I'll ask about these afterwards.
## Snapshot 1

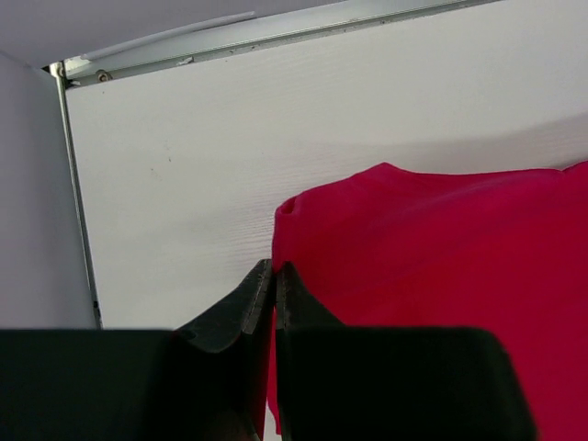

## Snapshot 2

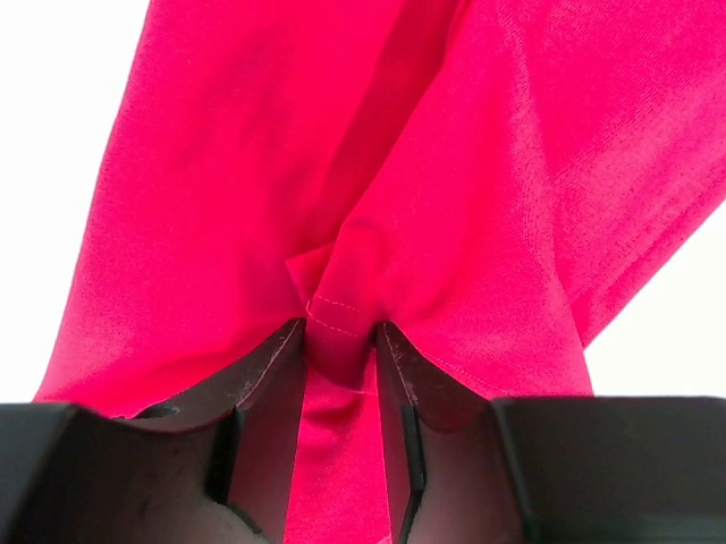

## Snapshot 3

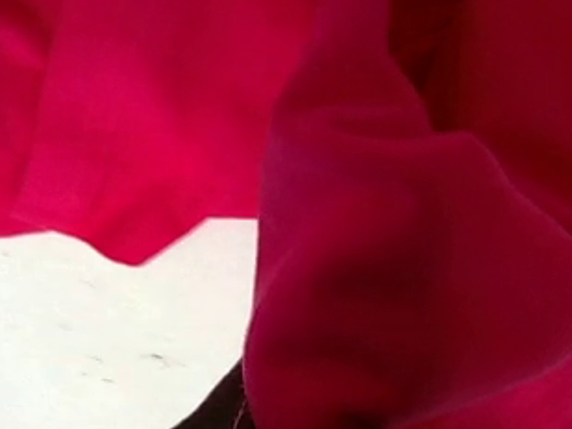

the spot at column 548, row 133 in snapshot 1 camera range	29.2 centimeters
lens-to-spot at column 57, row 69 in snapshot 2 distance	11.6 centimeters
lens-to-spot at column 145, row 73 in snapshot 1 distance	32.7 centimeters
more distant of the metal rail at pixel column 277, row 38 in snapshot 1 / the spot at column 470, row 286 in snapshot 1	The metal rail at pixel column 277, row 38 in snapshot 1
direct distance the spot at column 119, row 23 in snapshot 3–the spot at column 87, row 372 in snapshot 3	22.8 centimeters
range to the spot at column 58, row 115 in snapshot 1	33.7 centimeters
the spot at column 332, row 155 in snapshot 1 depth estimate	30.9 centimeters
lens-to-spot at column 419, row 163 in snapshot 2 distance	12.8 centimeters
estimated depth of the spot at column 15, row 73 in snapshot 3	26.5 centimeters
